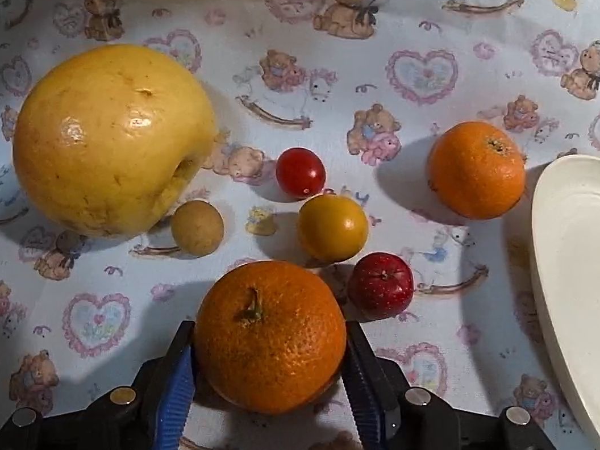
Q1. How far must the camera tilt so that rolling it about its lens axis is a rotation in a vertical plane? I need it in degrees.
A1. 51

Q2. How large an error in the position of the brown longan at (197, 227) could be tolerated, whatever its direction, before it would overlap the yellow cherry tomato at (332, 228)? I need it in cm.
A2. 3.2

